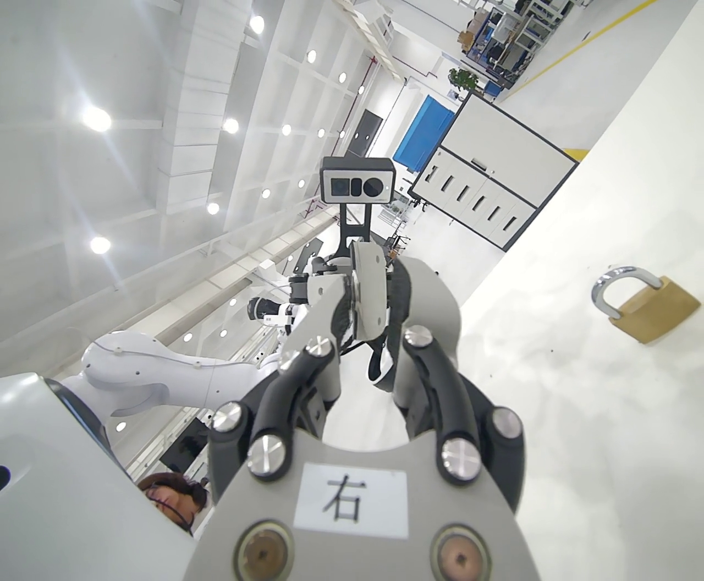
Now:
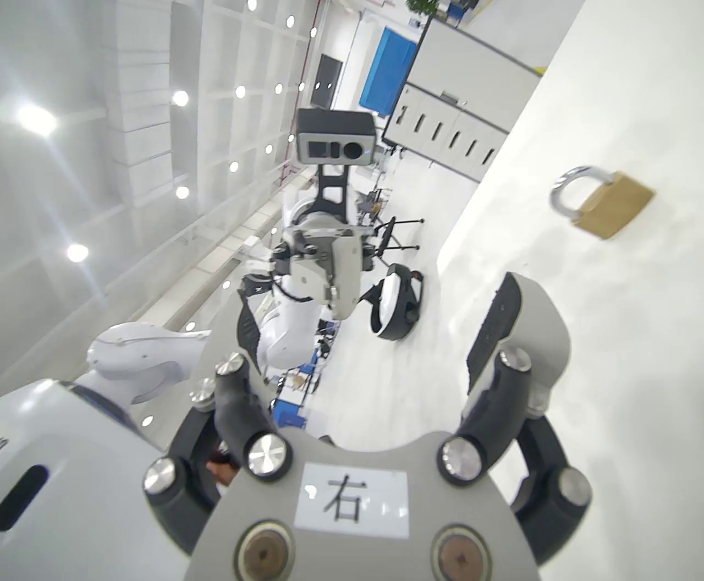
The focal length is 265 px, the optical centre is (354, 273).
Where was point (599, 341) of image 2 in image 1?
[629, 457]
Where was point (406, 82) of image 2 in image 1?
[439, 146]
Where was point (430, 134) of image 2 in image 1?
[456, 195]
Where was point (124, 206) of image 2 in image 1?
[155, 210]
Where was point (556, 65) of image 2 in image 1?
[595, 155]
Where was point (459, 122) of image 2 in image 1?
[485, 188]
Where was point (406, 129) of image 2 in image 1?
[433, 186]
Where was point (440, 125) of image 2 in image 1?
[467, 188]
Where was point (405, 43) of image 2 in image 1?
[443, 111]
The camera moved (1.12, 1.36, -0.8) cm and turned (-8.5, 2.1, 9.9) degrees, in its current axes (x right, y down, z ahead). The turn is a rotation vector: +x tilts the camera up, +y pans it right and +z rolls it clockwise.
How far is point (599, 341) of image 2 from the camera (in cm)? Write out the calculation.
In image 1: (629, 457)
Lens distortion: too large to triangulate
Estimated depth ~ 17.0 cm
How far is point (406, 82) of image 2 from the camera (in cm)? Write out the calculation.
In image 1: (439, 146)
Lens distortion: small
With the camera's turn undone = (439, 146) rotated by (8.5, -2.1, -9.9) degrees = (407, 82)
Shift in x = 407 - 406 = 1 px, too small to triangulate
Estimated depth ~ 145.4 cm
